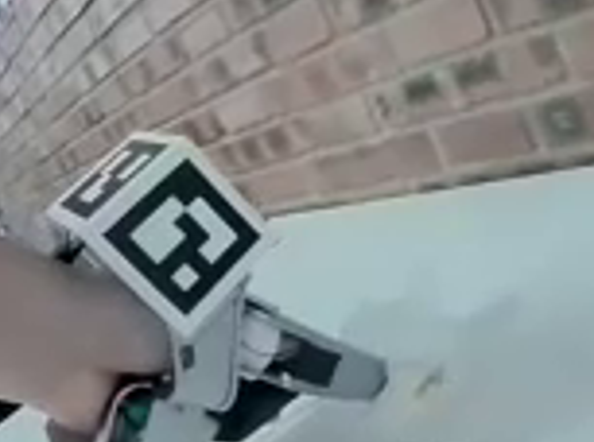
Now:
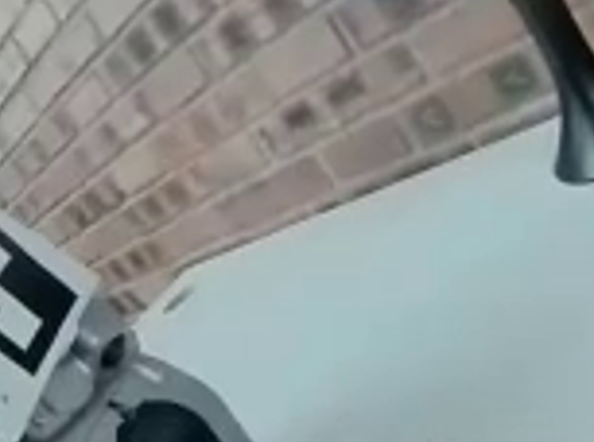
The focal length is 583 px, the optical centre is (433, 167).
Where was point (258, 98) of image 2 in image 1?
[382, 62]
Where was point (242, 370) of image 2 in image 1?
hidden
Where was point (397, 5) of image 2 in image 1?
out of view
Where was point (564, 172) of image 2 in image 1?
out of view
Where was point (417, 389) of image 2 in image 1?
[518, 427]
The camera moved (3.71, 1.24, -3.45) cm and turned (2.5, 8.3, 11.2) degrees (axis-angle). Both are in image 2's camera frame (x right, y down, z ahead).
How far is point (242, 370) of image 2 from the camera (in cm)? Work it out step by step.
Same point in image 1: hidden, so can't triangulate
Depth: about 44.6 cm
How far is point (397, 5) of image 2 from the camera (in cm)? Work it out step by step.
Same point in image 1: out of view, so can't triangulate
Depth: about 53.7 cm
